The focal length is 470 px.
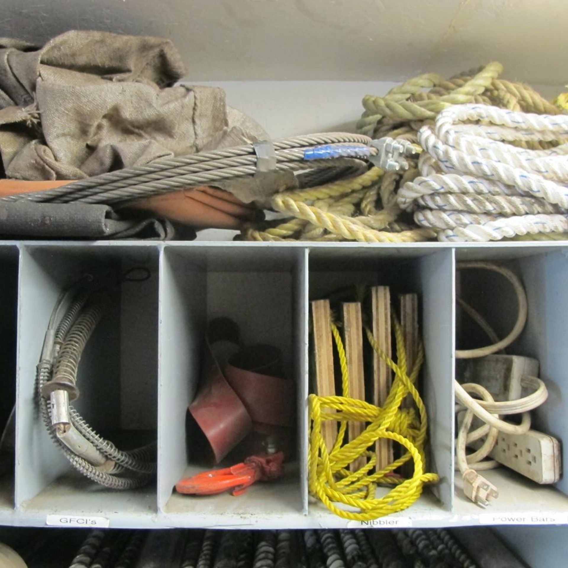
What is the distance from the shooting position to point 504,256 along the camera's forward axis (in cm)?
90

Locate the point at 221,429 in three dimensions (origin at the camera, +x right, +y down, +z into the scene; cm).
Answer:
(-12, 28, 90)

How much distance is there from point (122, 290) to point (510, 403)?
890 mm

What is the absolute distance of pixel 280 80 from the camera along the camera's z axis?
1.19 metres

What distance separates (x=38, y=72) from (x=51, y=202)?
288 mm

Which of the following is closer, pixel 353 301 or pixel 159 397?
pixel 159 397

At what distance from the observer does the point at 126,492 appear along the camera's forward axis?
2.68 ft

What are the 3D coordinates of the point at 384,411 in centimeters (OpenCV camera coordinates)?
(17, 22, 80)

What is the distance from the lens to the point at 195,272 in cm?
102

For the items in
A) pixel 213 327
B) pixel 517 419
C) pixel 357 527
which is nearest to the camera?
pixel 357 527

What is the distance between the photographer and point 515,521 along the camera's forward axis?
2.43ft

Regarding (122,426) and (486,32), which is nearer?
(486,32)

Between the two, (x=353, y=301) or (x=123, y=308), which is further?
(x=123, y=308)

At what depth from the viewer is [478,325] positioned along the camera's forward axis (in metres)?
1.05

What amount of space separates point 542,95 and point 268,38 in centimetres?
75

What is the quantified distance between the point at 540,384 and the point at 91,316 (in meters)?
0.83

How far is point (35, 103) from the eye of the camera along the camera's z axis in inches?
33.3

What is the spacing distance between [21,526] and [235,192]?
0.64 metres

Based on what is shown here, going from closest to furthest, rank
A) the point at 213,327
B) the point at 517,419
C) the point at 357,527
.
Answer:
the point at 357,527, the point at 517,419, the point at 213,327

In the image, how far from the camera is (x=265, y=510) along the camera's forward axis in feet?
2.50

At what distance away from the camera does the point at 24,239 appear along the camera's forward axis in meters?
0.75

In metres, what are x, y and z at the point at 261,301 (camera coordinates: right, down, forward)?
(-0.06, 0.04, 1.19)

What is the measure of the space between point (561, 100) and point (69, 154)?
934 millimetres
